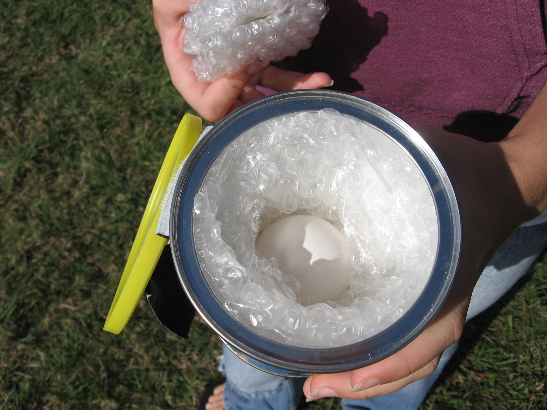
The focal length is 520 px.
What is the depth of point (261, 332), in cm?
23.7
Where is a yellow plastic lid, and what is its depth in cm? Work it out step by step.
Location: (147, 230)
Edge pixels: (114, 333), (191, 115)
Apparent size = √((191 - 114)² + (333 - 115)²) = 231 px
Actual size ≈ 12.5 cm
Depth = focal length × actual size / apparent size = 520 × 12.5 / 231 = 28.1 cm
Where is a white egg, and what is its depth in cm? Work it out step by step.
Location: (308, 255)
Edge pixels: (273, 222), (346, 289)
Apparent size = √((346 - 273)² + (289 - 222)²) = 99 px
Actual size ≈ 5.5 cm
Depth = focal length × actual size / apparent size = 520 × 5.5 / 99 = 28.9 cm
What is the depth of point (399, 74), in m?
0.345
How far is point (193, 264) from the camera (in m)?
0.239
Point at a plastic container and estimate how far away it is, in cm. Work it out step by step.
Location: (285, 352)
Edge pixels: (194, 151), (430, 322)
Apparent size = √((430 - 194)² + (322 - 151)²) = 291 px
Actual size ≈ 13.4 cm
Depth = focal length × actual size / apparent size = 520 × 13.4 / 291 = 23.9 cm
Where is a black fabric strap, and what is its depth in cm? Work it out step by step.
Location: (169, 297)
Edge pixels: (164, 248), (180, 336)
Apparent size = √((180 - 164)² + (336 - 248)²) = 89 px
Actual size ≈ 5.2 cm
Depth = focal length × actual size / apparent size = 520 × 5.2 / 89 = 30.4 cm
